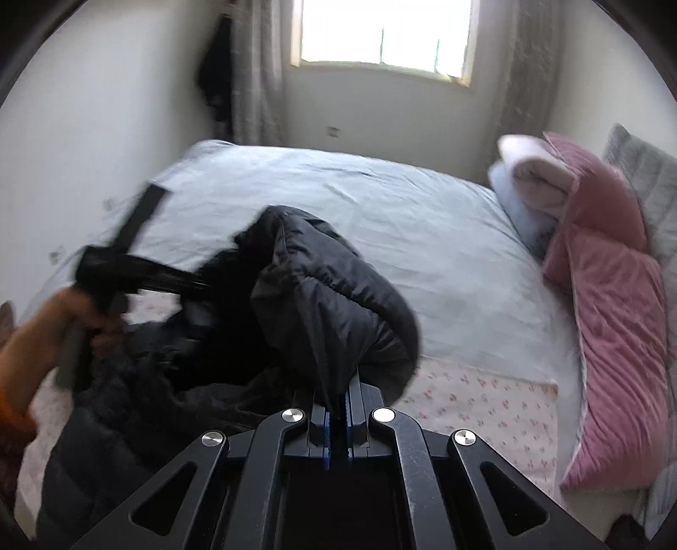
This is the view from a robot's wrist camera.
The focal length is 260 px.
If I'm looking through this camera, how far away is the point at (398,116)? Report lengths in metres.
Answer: 1.777 metres
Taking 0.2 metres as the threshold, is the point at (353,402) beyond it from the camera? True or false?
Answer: False
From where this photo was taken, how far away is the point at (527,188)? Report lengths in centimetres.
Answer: 63.8 centimetres
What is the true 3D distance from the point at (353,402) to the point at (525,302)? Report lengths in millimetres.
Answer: 653 millimetres
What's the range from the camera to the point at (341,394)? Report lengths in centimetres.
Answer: 9.9 centimetres
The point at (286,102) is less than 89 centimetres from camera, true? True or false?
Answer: False
